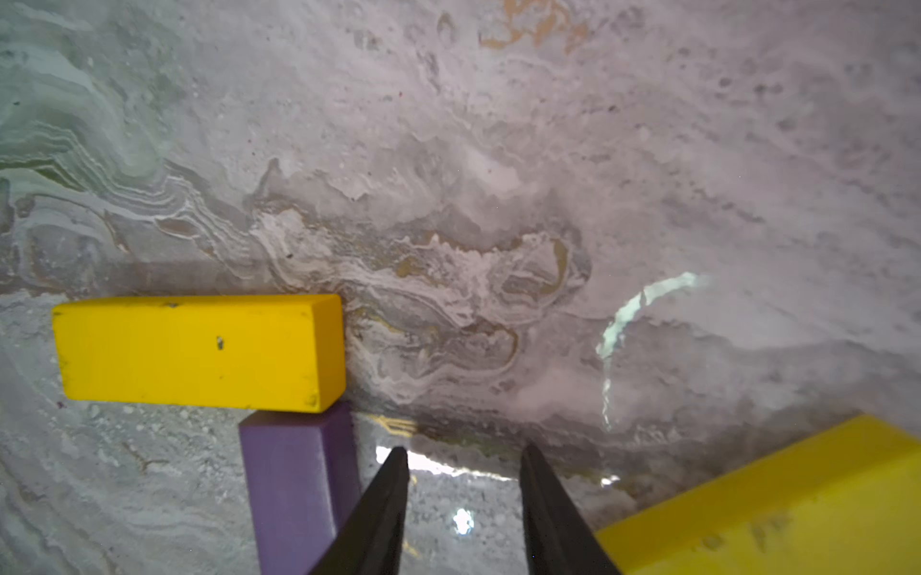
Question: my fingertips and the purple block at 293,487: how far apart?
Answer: 0.050 metres, roughly.

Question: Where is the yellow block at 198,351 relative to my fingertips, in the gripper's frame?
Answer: Shift 0.077 metres to the left, 0.029 metres up and 0.013 metres forward.

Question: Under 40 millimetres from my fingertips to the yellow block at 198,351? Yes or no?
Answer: No.

